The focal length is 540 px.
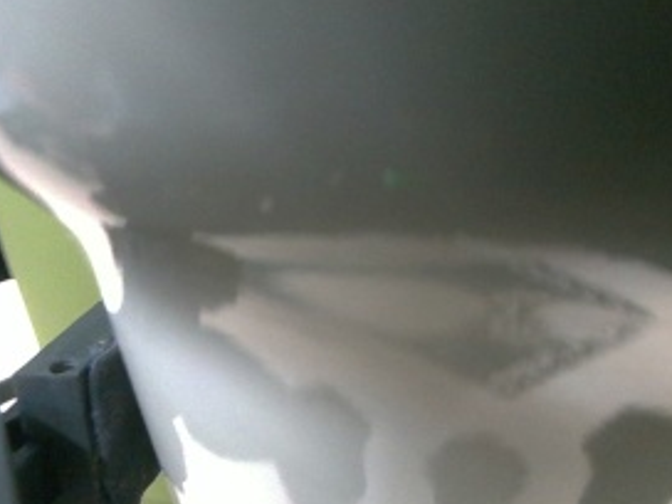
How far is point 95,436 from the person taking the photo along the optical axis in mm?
70

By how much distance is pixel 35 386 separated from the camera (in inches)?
2.69

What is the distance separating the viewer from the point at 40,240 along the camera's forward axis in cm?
13.0

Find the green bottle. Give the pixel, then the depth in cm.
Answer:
[40, 258], 13.5 cm

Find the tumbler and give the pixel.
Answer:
(448, 322)

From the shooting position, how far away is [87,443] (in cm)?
6.9

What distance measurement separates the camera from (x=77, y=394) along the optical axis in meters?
0.07

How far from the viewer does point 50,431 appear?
0.228 ft

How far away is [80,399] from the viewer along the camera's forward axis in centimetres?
6.8

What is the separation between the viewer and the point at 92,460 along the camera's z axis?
0.07 m
